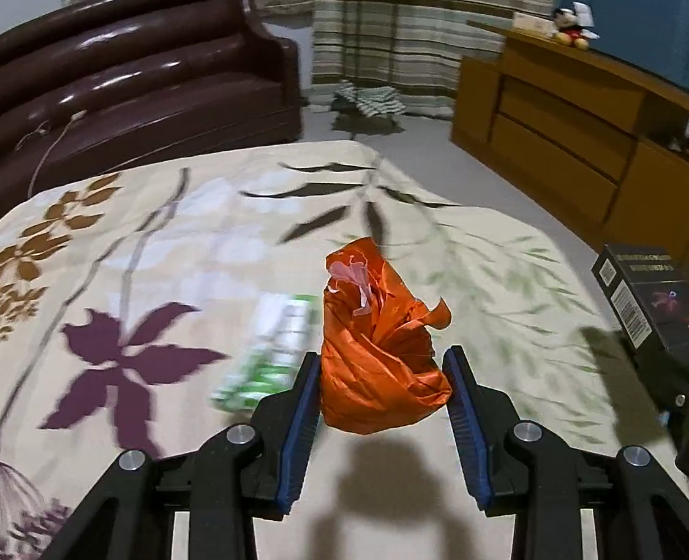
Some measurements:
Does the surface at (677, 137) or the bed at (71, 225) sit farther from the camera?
surface at (677, 137)
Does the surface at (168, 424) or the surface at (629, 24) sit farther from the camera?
surface at (629, 24)
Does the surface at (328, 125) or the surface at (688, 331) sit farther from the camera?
surface at (328, 125)
